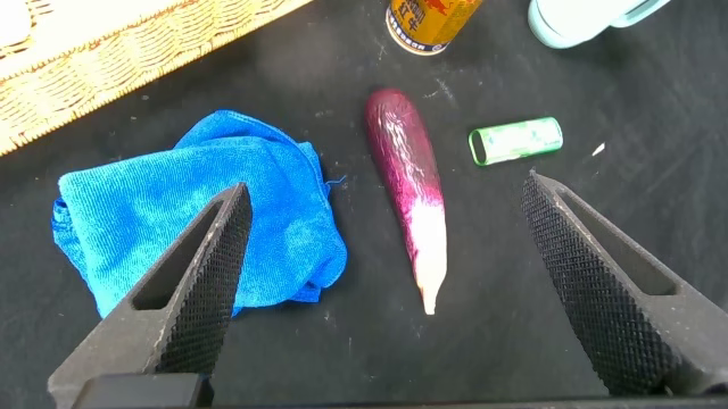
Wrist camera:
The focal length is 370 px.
Point (425,99) sits 321 millimeters from the camera.
In this photo, of point (611,238) and point (468,44), the one closer to the camera is point (611,238).
The segment joining point (503,191) and point (468,44) has a length of 144 millimeters.
Measured point to point, point (425,99) and point (605,258) are 260 millimeters apart.
